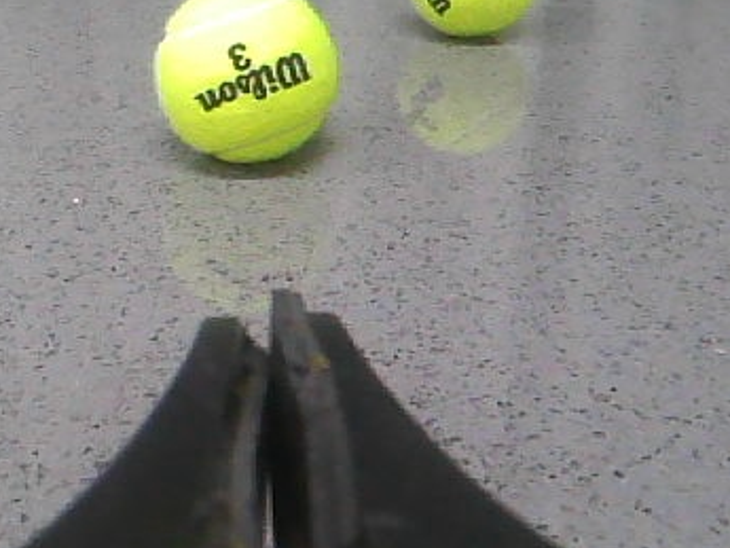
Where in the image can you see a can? This image doesn't seem to have a can in it.
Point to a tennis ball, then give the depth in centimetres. x=246, y=68, 34 cm
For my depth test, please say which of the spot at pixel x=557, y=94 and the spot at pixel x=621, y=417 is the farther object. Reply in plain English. I think the spot at pixel x=557, y=94.
